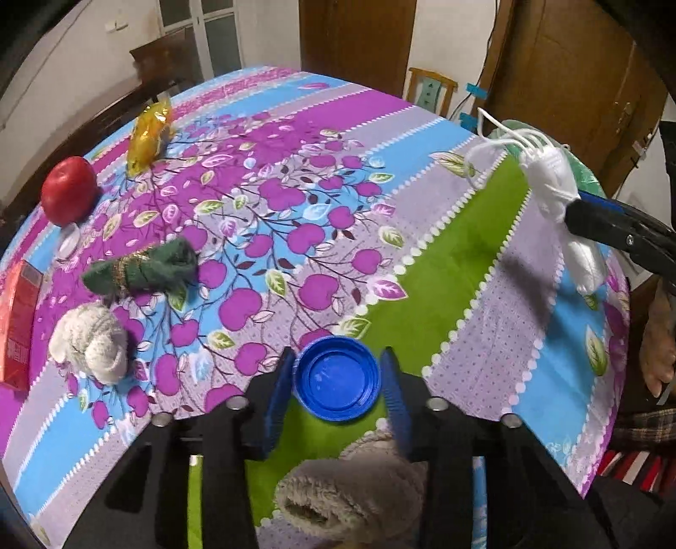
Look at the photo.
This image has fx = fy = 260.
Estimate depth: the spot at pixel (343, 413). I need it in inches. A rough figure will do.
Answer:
4
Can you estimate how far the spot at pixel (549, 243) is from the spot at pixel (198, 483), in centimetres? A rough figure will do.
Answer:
31
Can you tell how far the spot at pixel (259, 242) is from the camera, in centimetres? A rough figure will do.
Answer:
16
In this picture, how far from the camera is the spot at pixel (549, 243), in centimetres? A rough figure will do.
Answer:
17
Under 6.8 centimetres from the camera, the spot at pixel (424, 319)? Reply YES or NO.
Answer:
NO
